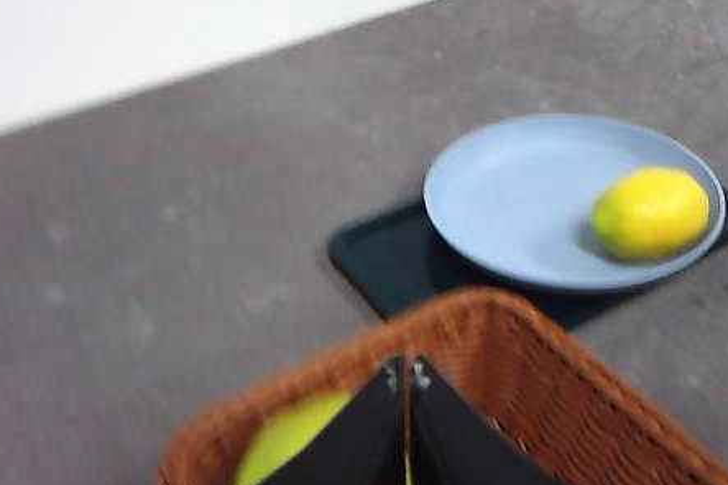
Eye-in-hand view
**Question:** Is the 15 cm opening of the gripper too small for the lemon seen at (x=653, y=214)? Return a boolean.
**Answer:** False

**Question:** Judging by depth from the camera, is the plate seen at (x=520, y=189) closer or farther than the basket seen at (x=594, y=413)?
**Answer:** Farther

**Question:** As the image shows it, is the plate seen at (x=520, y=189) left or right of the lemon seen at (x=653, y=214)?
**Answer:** Left

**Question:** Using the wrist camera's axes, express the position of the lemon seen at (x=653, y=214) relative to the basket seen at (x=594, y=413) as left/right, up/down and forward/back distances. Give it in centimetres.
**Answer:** Right: 6.5 cm, up: 9.4 cm, forward: 11.4 cm

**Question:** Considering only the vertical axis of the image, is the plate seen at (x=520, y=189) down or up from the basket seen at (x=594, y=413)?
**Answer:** Up

